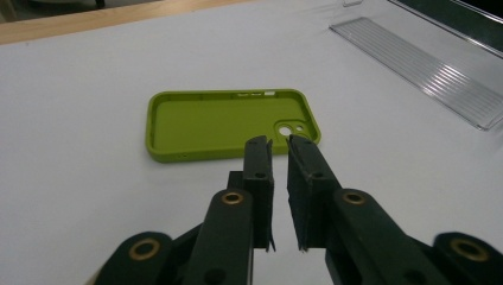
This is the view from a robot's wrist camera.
real length of the lime-green soft plastic phone case at (203, 122) (cm): 15.7
the lime-green soft plastic phone case at (203, 122) z-depth (cm): 24.6
